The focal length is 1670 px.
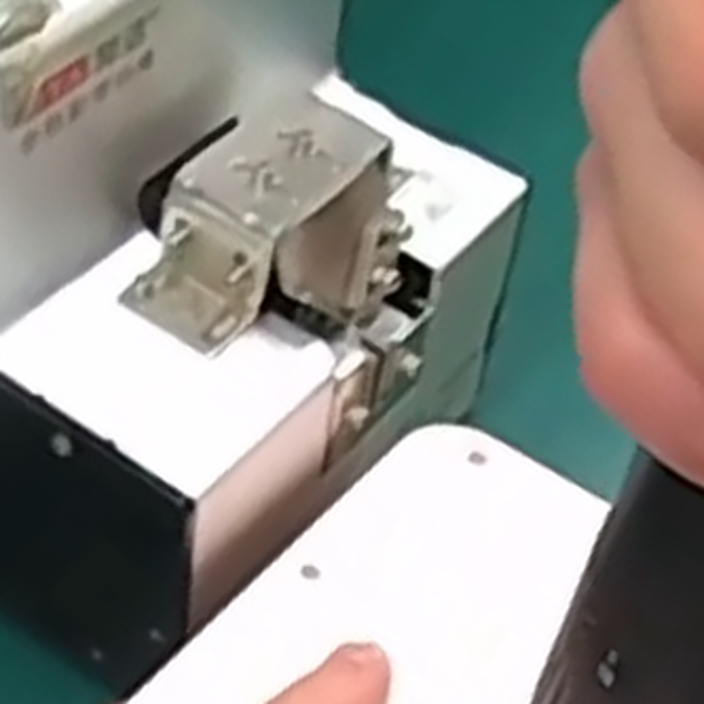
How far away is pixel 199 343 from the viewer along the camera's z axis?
33.2 centimetres

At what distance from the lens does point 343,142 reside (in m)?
0.344

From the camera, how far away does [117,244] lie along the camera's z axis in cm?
35.4

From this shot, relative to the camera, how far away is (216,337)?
1.096ft

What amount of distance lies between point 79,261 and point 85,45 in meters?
0.061

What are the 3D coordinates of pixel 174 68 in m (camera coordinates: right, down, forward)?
(-0.036, -0.058, 0.337)

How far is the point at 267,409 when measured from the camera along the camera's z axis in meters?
0.327

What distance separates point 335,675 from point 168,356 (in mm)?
74

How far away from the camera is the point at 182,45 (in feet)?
1.103

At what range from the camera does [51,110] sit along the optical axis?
0.994ft

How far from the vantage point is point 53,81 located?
30.1cm

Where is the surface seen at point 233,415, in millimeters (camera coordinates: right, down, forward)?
(-23, 12, 323)

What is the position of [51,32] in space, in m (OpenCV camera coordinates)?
(-0.053, -0.057, 0.294)

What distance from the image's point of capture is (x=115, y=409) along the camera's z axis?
1.045 feet
